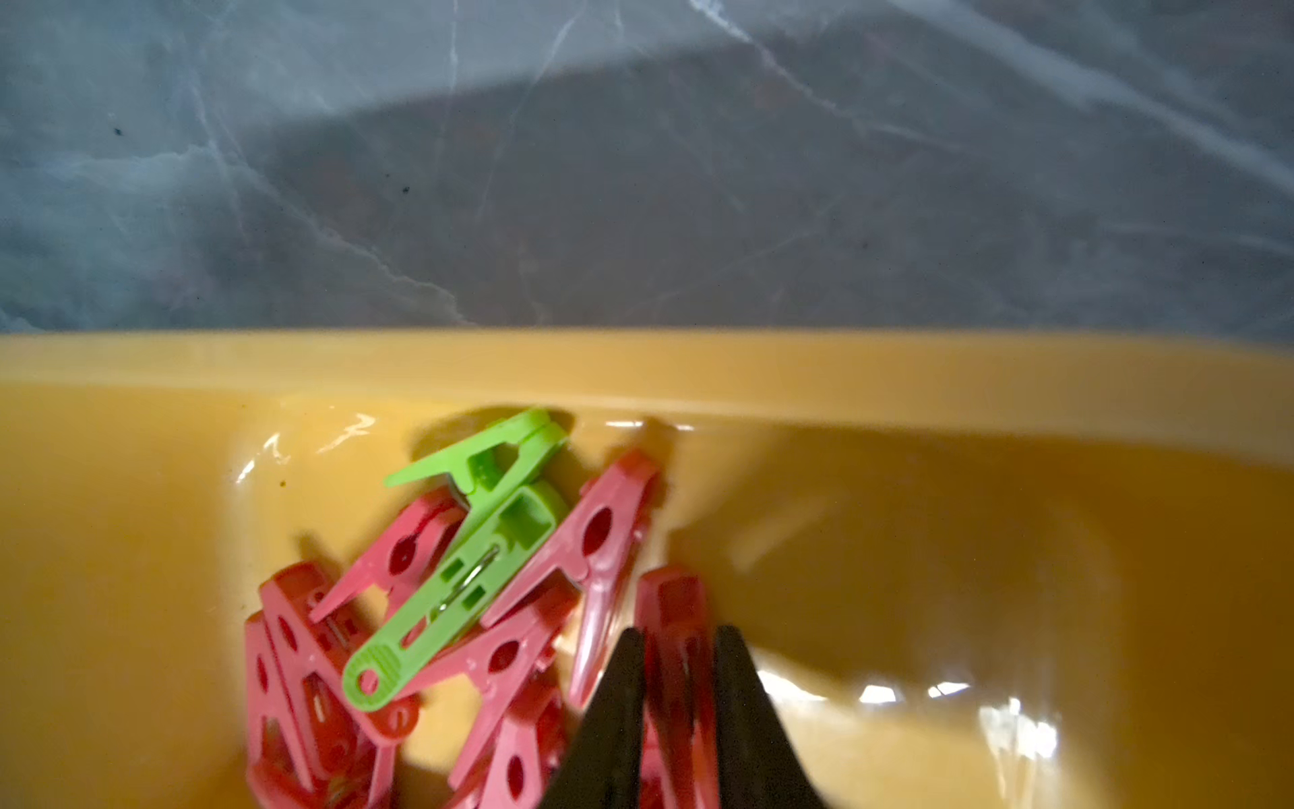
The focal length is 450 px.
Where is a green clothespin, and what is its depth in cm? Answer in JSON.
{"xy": [451, 599], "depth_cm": 10.7}
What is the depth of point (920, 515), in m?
0.09
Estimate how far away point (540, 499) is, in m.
0.10
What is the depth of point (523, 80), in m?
0.10
